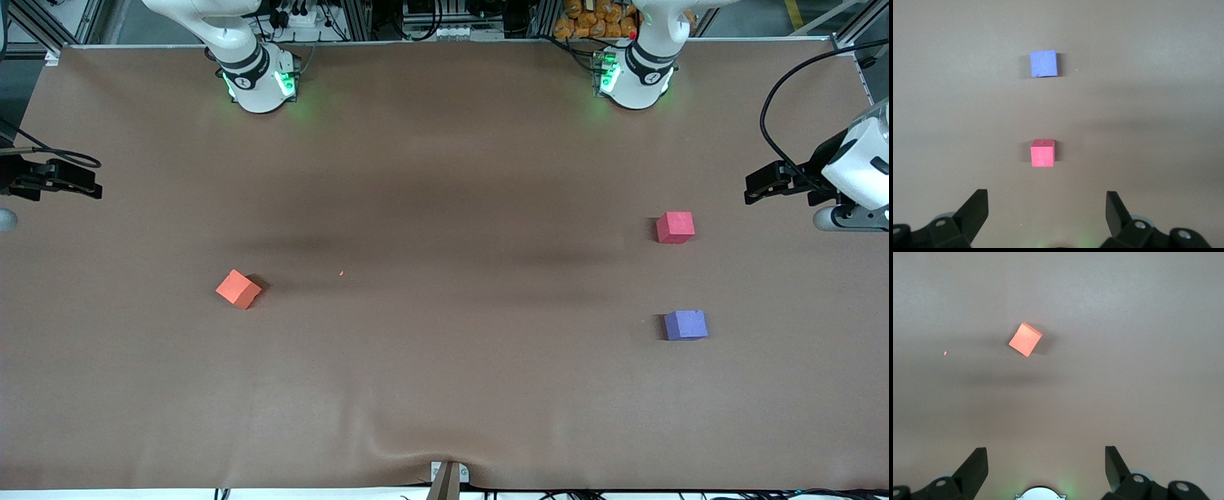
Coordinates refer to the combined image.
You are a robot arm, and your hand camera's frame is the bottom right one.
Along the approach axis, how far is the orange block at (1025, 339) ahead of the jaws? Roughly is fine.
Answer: The axial distance from the jaws to the orange block at (1025, 339) is 36 cm.
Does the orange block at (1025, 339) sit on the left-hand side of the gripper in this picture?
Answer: yep
